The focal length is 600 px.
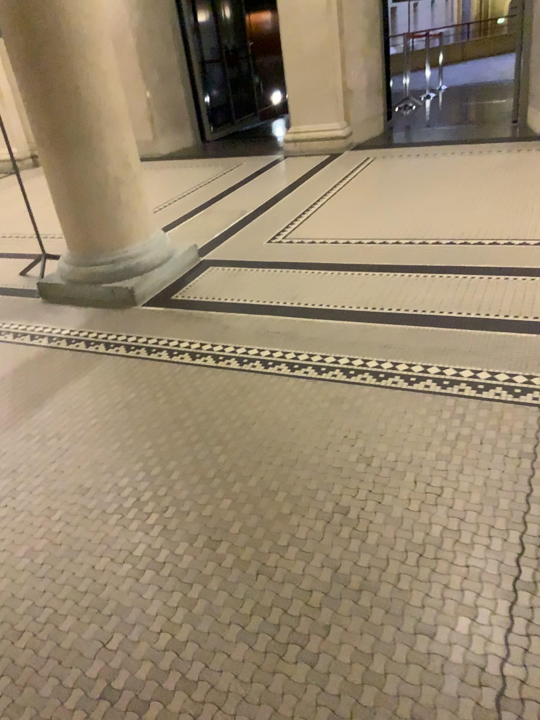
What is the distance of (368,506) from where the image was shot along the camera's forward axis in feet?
5.82

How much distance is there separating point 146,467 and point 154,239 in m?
1.93

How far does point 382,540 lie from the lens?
5.43ft

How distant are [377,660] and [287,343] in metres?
1.58

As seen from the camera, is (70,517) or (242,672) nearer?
(242,672)

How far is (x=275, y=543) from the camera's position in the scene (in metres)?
1.70

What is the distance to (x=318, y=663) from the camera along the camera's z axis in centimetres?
137

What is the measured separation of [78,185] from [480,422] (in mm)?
2457

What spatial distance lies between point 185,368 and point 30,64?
1724mm

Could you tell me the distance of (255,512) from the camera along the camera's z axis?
1.82 meters

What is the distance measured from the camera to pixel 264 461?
2021mm

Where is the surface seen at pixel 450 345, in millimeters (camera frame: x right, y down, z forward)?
(763, -26, 2527)

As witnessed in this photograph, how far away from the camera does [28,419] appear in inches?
96.9

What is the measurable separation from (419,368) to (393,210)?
6.90 ft

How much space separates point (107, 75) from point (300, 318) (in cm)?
161

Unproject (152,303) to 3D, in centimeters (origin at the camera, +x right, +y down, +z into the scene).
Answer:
(-66, -27, 337)

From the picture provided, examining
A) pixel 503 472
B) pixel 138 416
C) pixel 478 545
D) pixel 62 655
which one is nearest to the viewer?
pixel 62 655

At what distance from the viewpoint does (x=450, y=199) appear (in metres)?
4.28

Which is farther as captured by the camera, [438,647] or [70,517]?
[70,517]

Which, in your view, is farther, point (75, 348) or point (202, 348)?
point (75, 348)

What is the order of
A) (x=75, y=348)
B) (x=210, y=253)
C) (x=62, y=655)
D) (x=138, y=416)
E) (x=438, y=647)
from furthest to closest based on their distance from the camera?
(x=210, y=253), (x=75, y=348), (x=138, y=416), (x=62, y=655), (x=438, y=647)

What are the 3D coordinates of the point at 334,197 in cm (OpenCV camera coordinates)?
(52, -122, 472)

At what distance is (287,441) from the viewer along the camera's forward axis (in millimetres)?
2100
